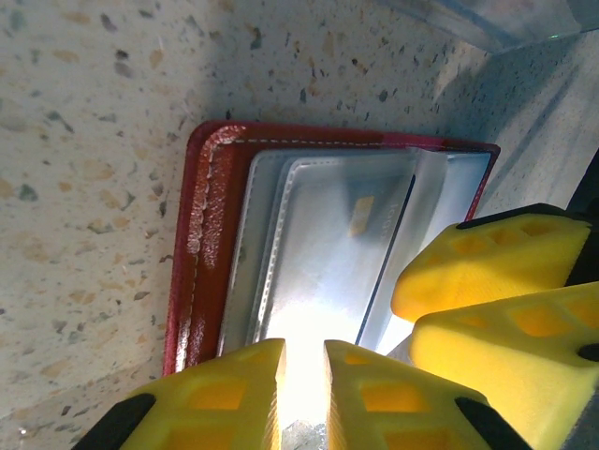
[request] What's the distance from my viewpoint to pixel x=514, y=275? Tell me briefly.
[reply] It's roughly 11.7 cm from the lens.
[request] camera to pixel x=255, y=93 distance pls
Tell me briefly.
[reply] Pixel x=255, y=93 sits about 7.0 cm away.
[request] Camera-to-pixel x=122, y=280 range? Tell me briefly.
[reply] Approximately 6.7 cm.
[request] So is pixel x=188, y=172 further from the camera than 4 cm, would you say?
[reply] yes
